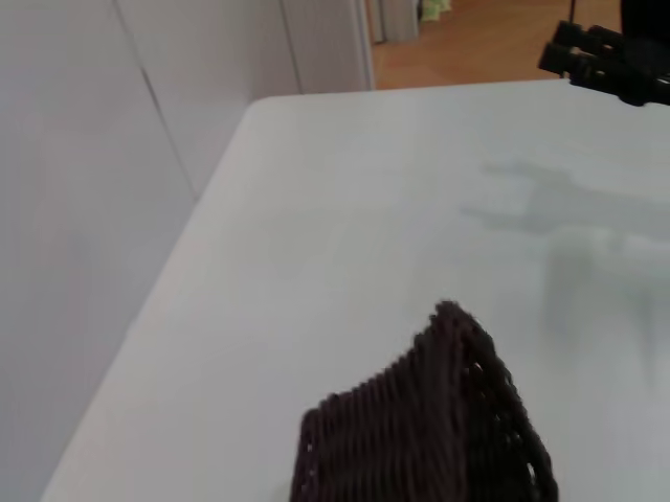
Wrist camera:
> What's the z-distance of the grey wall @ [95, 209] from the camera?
55.2 cm
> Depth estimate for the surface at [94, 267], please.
55.4 cm
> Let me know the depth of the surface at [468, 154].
71.3 cm
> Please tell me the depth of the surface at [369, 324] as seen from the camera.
56.7 cm
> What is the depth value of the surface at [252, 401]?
53.3 cm
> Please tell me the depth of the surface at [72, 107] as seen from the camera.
51.8 cm
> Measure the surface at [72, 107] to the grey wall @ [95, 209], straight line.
8.7 cm
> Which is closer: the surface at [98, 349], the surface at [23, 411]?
the surface at [23, 411]
